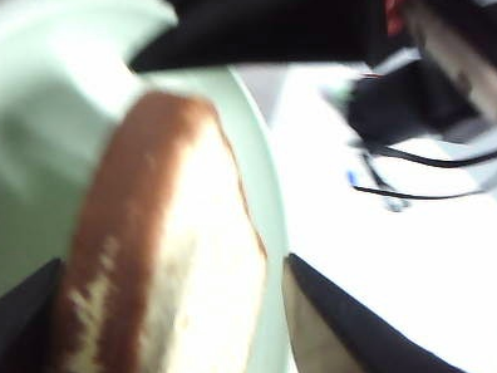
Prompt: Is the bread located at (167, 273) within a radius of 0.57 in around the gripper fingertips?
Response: Nope.

